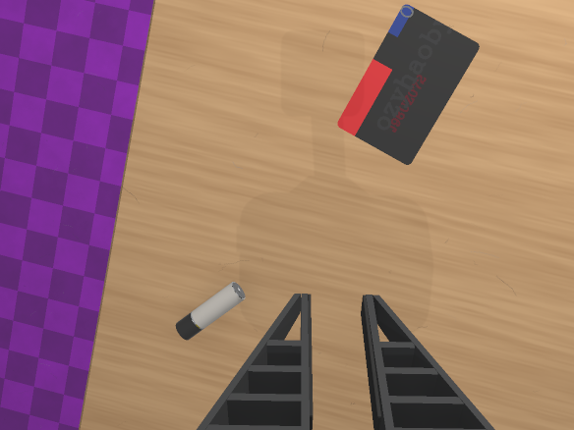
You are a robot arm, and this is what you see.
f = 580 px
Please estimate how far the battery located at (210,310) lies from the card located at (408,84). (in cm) roughly 19.4 centimetres
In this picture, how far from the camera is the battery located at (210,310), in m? The depth is 0.390 metres.
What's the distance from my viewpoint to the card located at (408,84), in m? I'd say 0.363 metres.
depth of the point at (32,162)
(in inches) 41.1 inches.
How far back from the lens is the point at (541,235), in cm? About 37.0 centimetres from the camera.
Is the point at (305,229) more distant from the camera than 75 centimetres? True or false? False.
